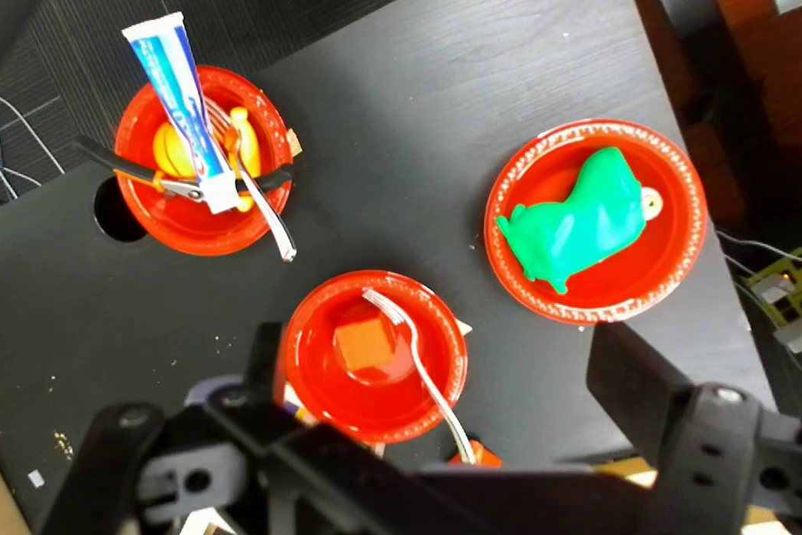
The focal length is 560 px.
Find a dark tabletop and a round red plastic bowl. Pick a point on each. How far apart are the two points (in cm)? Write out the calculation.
Dark tabletop: pixel (386, 162), depth ≈ 54.6 cm
Round red plastic bowl: pixel (667, 245), depth ≈ 50.2 cm
Gap across the image ≈ 25.8 cm
Depth gap = 54.6 - 50.2 = 4.4 cm
Total distance = sqrt(gap across the image^2 + depth gap^2) = sqrt(25.8^2 + 4.4^2) = 26.2 cm
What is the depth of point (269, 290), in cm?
59.6
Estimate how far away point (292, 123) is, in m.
0.551
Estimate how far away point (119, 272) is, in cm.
61.8
